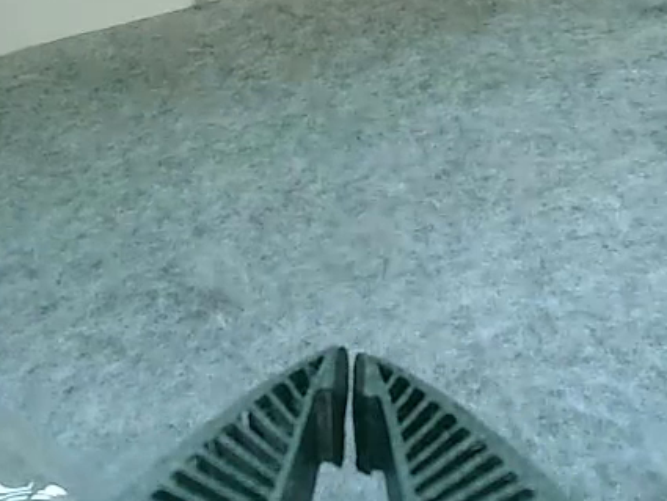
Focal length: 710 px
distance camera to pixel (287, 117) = 0.326 metres.
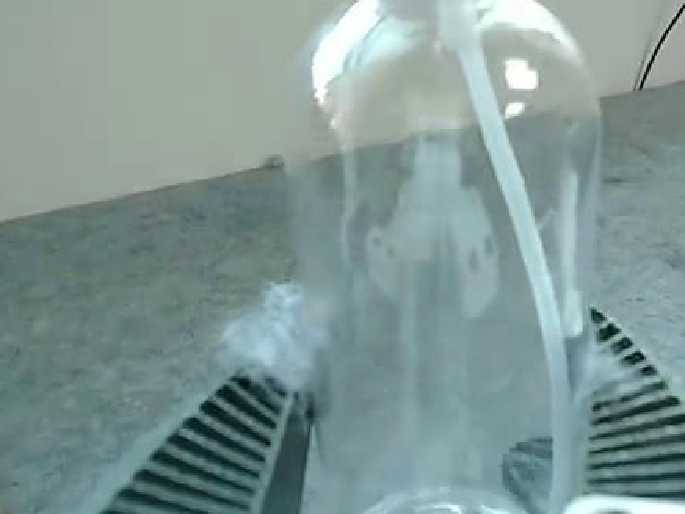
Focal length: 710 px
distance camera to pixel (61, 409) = 0.330 metres.
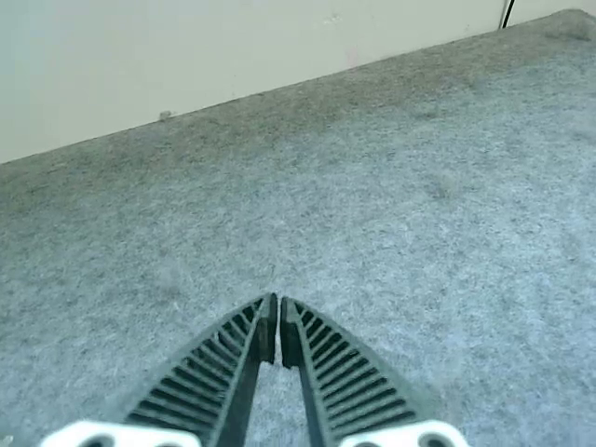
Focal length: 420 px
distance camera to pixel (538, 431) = 0.172 metres.
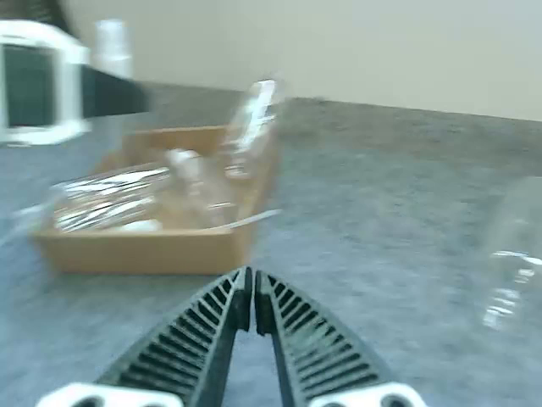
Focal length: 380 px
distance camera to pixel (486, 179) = 0.315 metres.
